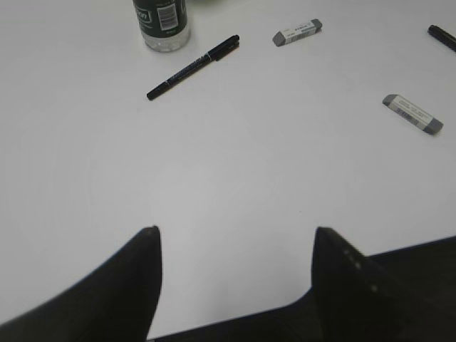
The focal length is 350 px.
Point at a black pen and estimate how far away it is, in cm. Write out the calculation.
Location: (230, 44)
Endpoints: (149, 98), (238, 39)
Apparent span = √((238 - 149)² + (98 - 39)²) = 107 px
Actual span ≈ 13.7 cm
Distance = focal length × actual span / apparent span = 350 × 13.7 / 107 = 44.8 cm
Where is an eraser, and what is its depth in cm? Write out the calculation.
Location: (412, 113)
Endpoints: (387, 96), (438, 130)
Apparent span = √((438 - 387)² + (130 - 96)²) = 61 px
Actual span ≈ 6.5 cm
Distance = focal length × actual span / apparent span = 350 × 6.5 / 61 = 37.3 cm
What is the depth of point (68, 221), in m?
0.34
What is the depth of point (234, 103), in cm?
40.9
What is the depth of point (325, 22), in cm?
47.1
